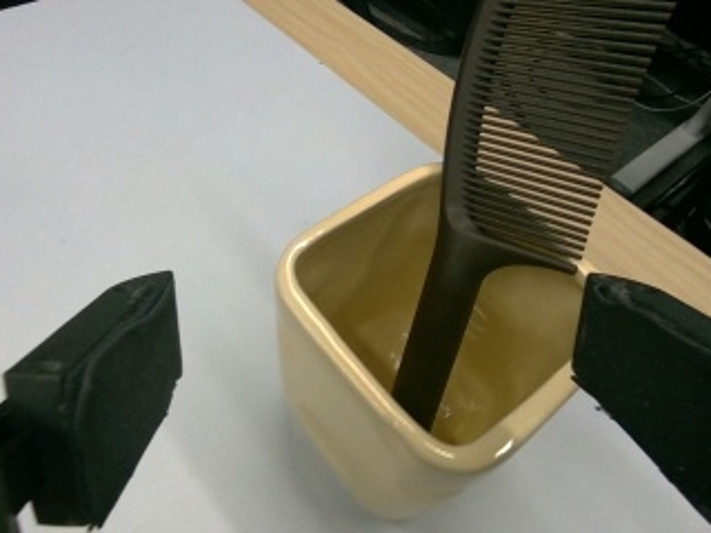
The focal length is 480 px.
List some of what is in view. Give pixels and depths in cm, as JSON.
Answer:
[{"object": "dark comb", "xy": [527, 156], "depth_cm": 14.5}]

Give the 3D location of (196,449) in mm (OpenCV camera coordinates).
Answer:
(-71, 81, 211)

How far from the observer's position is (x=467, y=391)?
0.737ft

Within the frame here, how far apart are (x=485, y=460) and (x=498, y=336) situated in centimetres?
9.1

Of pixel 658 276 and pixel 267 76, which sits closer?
pixel 658 276

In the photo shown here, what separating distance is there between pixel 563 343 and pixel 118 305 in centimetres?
14.2

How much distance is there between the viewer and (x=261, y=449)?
0.214 m

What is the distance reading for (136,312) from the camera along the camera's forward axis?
7.4cm

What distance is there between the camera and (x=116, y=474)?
6.6cm

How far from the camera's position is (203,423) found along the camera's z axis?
218 mm

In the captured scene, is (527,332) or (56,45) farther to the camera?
(56,45)

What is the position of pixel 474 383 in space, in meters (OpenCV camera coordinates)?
(0.054, 0.053, 0.222)

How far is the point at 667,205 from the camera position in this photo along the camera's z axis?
37.55 inches

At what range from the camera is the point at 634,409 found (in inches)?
3.23

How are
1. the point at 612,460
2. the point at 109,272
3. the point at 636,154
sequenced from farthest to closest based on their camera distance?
the point at 636,154
the point at 109,272
the point at 612,460

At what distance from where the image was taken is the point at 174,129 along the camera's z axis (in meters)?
0.323

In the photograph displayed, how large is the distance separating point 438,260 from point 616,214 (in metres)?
0.244

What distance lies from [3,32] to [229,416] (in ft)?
1.187
